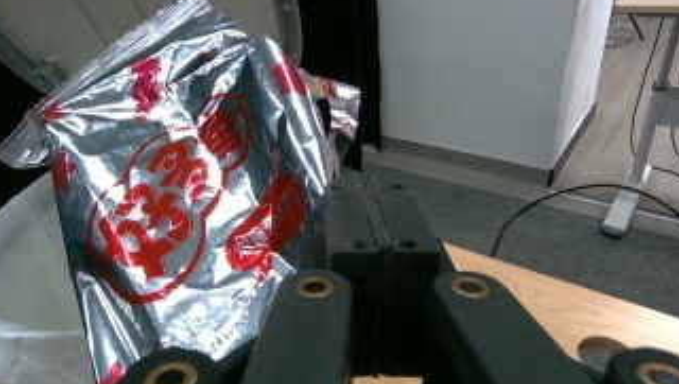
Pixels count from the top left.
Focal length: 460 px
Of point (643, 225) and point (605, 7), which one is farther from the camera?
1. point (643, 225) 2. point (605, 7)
2
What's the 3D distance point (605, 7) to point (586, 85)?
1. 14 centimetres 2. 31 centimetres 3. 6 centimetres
2
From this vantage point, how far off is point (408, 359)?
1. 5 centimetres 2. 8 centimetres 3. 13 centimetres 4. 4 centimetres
2
